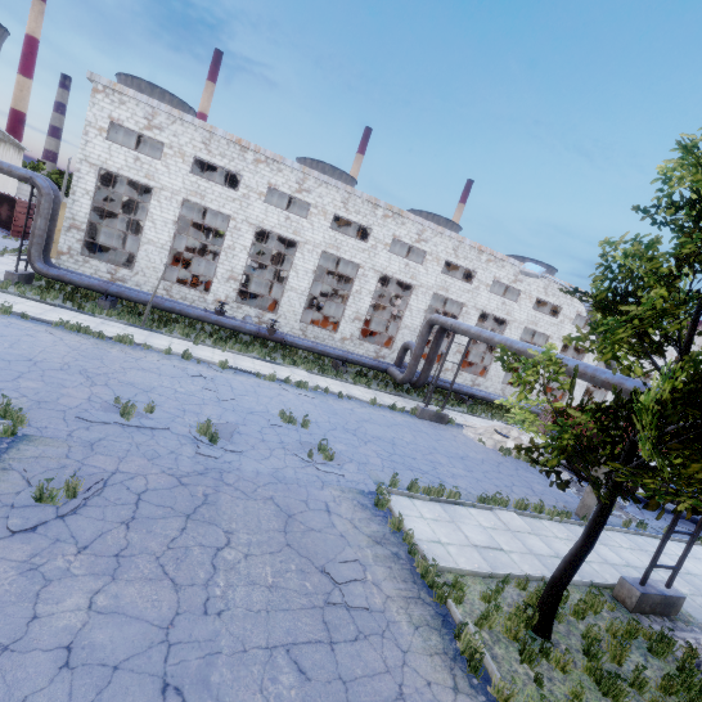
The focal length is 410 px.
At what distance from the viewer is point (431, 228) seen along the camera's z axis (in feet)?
96.9

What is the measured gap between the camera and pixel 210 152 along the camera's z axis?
24883 millimetres

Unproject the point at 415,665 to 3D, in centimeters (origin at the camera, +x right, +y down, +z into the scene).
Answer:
(101, 492, 630)

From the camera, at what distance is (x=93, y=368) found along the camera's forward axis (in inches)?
528

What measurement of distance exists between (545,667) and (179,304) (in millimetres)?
22320

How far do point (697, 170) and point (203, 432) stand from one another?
12.1 m

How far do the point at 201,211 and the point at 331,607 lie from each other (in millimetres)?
41310

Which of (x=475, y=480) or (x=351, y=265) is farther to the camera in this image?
(x=351, y=265)

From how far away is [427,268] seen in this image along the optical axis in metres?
30.4

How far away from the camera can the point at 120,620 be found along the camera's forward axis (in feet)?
17.9

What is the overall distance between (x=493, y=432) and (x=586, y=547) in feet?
46.6

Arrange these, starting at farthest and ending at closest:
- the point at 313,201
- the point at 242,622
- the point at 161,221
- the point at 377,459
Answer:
the point at 313,201 > the point at 161,221 > the point at 377,459 > the point at 242,622

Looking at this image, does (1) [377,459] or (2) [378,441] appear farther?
(2) [378,441]

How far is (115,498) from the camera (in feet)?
25.4

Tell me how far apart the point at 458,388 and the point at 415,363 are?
614cm

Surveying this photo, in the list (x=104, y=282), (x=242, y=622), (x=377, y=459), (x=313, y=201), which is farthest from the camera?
(x=313, y=201)

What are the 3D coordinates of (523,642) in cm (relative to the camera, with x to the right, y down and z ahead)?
(309, 520, 719)

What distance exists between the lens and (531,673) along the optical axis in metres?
6.93

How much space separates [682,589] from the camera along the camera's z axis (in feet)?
39.5

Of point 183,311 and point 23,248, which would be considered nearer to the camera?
point 183,311

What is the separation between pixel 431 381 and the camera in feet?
84.3

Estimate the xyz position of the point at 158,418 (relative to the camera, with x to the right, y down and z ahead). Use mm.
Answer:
(-5386, 1901, 11520)

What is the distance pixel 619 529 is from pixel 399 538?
10.4 metres
